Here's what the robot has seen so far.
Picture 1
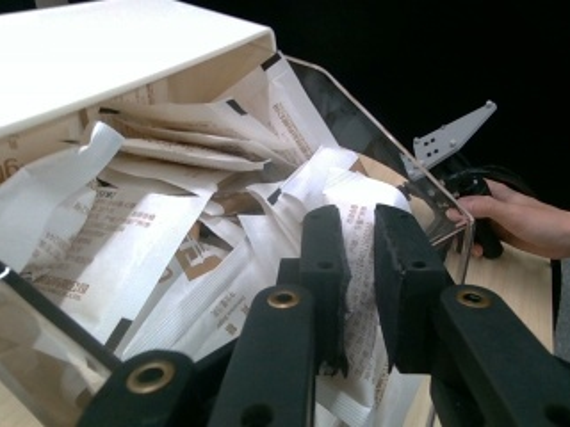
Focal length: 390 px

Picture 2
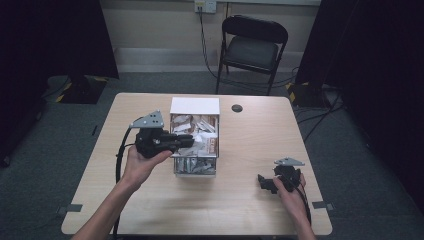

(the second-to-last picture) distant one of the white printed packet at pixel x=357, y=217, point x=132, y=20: point x=132, y=20
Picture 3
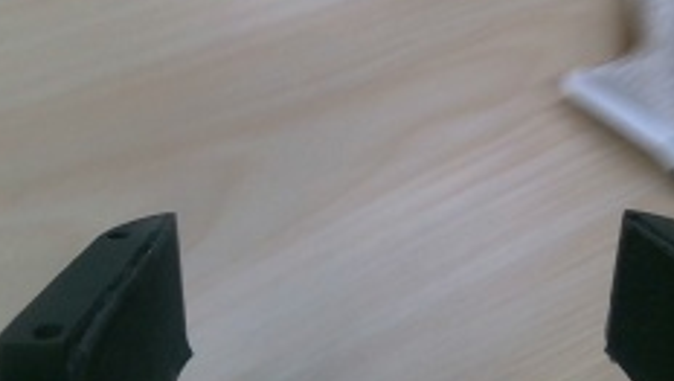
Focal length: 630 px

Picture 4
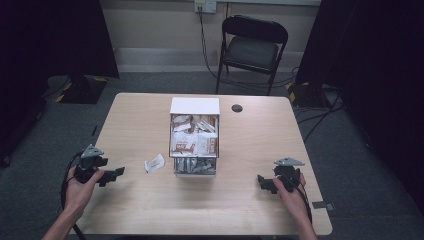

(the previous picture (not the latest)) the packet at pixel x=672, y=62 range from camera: 0.193 m
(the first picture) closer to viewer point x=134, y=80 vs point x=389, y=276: point x=389, y=276
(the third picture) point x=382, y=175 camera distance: 0.170 m
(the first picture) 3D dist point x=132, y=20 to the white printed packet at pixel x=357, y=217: 0.111 m
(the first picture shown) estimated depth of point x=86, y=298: 0.101 m
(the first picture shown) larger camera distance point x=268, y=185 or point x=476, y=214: point x=476, y=214
